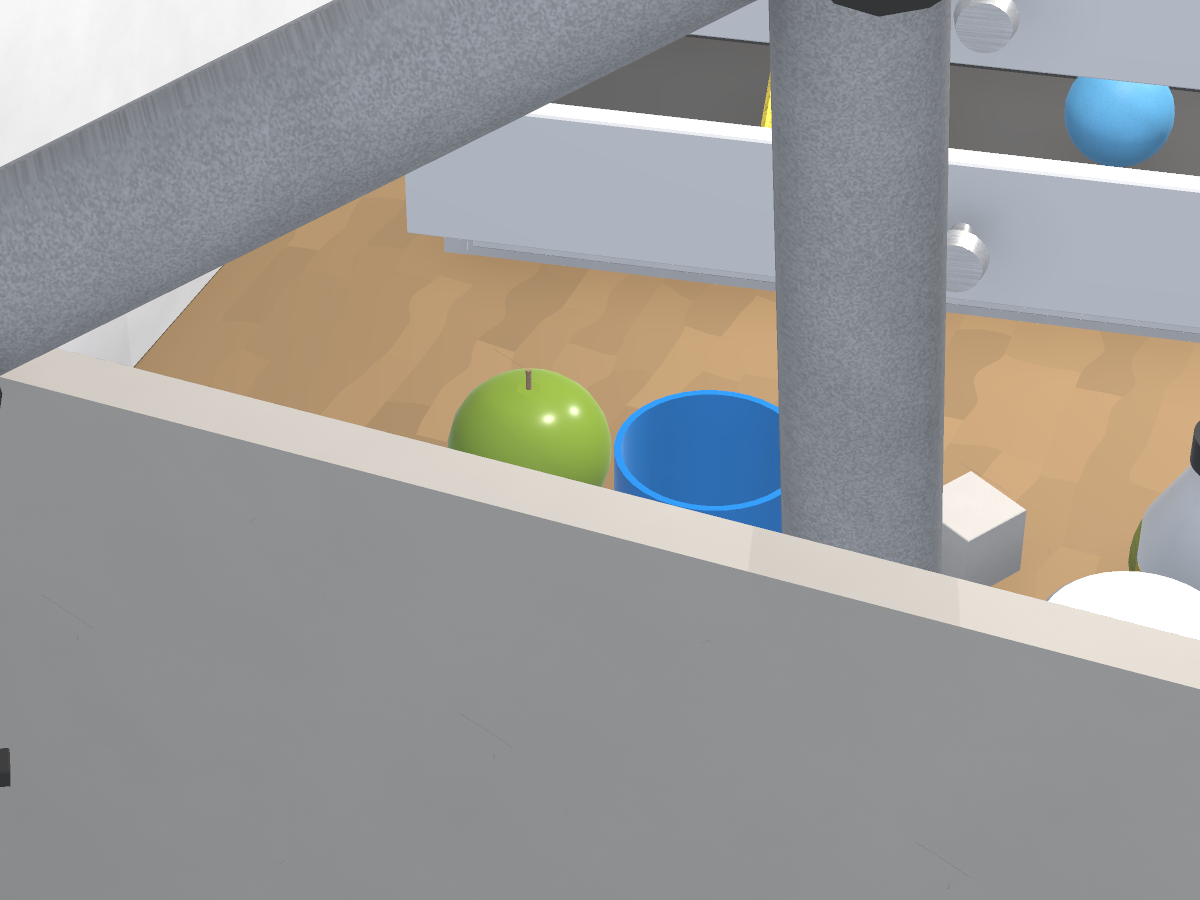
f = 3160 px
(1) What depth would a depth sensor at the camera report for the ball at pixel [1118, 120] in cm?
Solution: 142 centimetres.
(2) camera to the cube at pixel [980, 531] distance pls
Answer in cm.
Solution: 135 centimetres.
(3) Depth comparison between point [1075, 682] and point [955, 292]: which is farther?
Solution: Point [955, 292].
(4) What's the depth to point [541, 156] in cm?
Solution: 137 centimetres.
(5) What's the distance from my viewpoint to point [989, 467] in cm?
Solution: 144 centimetres.
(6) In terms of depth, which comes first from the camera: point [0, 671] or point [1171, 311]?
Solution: Point [0, 671].
